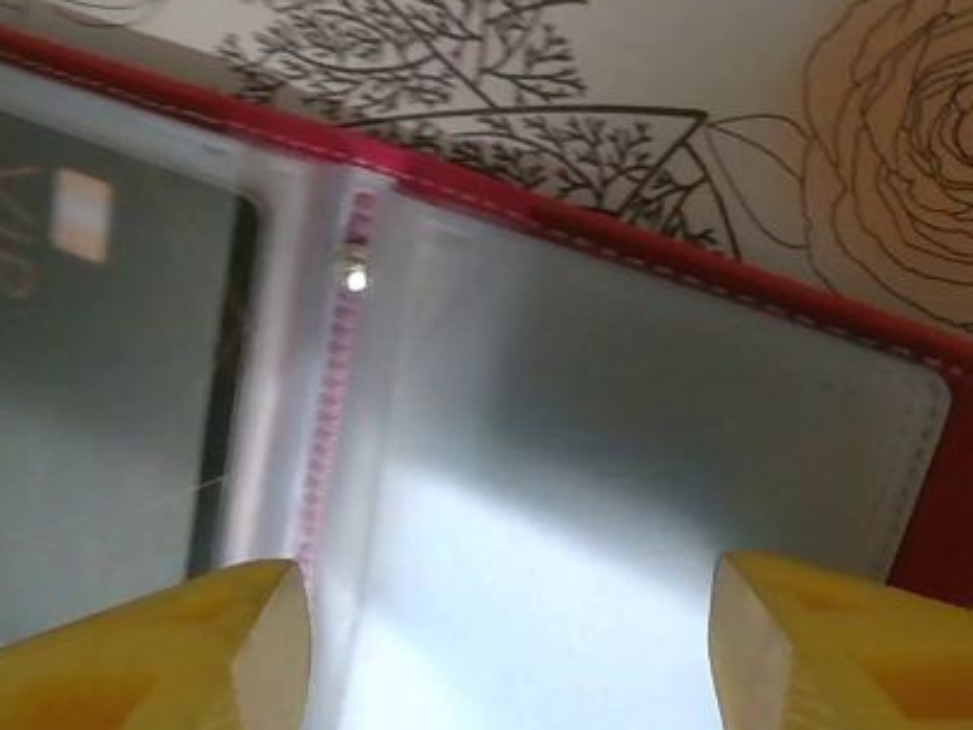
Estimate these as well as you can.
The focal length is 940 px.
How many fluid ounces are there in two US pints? There are 32 US fluid ounces in two US pints.
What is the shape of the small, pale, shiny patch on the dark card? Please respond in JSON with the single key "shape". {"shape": "rectangle"}
Which horizontal and vertical shift centers the end effector on the credit card located at 83,338? (Unit: metres) Approximately 0.057m left and 0.006m up.
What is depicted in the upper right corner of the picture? A line-drawn flower
How much reach is still needed along the approach axis to get level with the credit card located at 83,338? (Unit: metres) 0.041m ahead.
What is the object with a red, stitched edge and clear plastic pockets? It is an open card holder or wallet with transparent sleeves.
